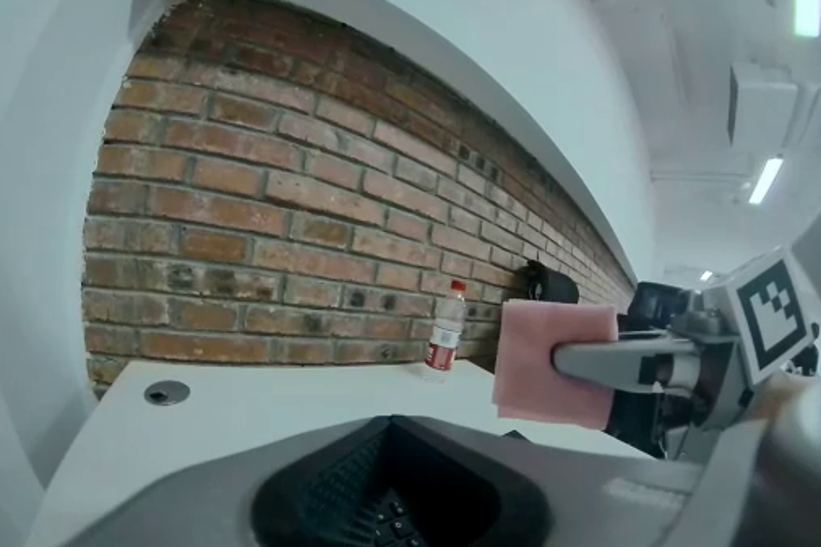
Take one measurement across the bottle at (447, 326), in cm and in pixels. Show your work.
Physical span ≈ 20.8 cm
Edges: (437, 377), (456, 281)
Apparent span = sqrt((456 - 437)^2 + (377 - 281)^2) = 98 px
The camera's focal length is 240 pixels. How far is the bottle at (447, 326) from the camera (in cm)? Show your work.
Distance = focal length * physical span / apparent span = 240 * 20.8 / 98 = 50.9 cm
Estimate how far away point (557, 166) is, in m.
0.650
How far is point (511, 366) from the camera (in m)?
0.186
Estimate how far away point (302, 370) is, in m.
0.452
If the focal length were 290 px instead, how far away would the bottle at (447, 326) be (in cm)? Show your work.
Distance = focal length * physical span / apparent span = 290 * 20.8 / 98 = 61.6 cm
